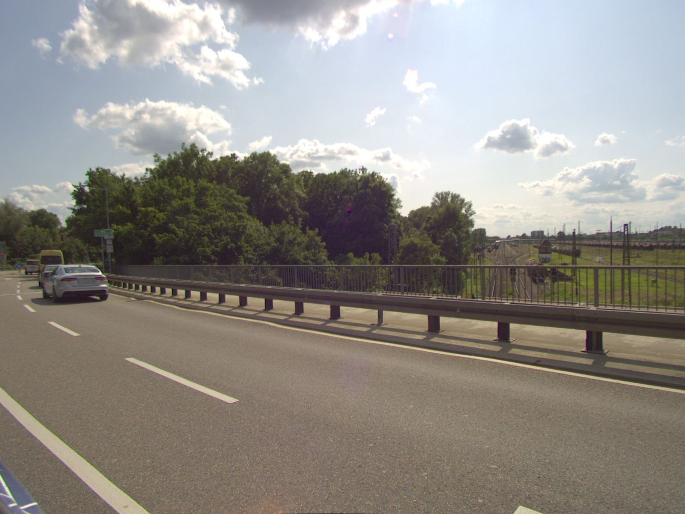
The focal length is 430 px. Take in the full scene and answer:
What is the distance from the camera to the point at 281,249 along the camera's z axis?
46.6 m

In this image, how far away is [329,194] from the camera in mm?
72499

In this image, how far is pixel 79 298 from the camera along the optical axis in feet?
51.2

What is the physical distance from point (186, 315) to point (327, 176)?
220 feet

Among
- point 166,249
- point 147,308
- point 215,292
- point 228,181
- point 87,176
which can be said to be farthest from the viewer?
point 228,181

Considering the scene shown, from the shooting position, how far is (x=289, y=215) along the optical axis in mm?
64292

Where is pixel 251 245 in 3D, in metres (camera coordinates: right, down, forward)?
(-9.02, -1.14, 41.88)

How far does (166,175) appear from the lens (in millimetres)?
58342

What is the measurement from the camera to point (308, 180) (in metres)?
72.1

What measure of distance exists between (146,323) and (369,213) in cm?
5433

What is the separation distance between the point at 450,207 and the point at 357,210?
68.5ft

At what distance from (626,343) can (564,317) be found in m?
1.21

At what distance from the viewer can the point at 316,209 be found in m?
71.1

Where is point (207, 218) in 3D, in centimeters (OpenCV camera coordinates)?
(-1278, -358, 4012)

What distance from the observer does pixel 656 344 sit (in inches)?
253

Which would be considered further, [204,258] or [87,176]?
[87,176]

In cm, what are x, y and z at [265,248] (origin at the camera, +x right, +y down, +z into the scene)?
(-813, -92, 4472)

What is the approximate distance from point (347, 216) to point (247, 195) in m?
17.2

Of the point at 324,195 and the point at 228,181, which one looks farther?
the point at 324,195

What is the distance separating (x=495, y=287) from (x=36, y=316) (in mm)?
12608

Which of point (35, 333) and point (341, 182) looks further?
point (341, 182)

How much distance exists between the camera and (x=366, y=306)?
8.80 metres

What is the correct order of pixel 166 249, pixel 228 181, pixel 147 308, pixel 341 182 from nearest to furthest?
pixel 147 308 → pixel 166 249 → pixel 228 181 → pixel 341 182
